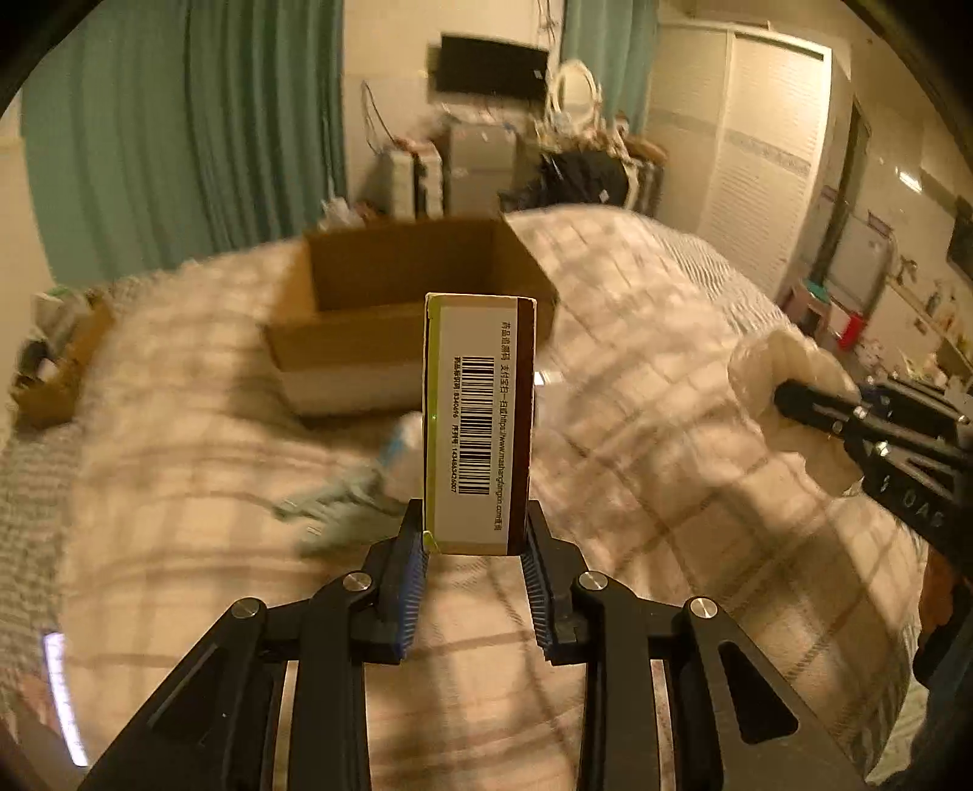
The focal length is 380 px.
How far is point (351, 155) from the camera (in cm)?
175.1
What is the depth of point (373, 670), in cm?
13.5
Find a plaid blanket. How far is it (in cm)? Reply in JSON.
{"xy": [650, 471], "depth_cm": 18.9}
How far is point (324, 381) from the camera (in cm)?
25.7
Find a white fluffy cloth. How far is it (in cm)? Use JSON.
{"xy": [765, 361], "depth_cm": 13.3}
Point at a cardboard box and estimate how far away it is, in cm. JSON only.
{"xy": [478, 399], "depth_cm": 9.6}
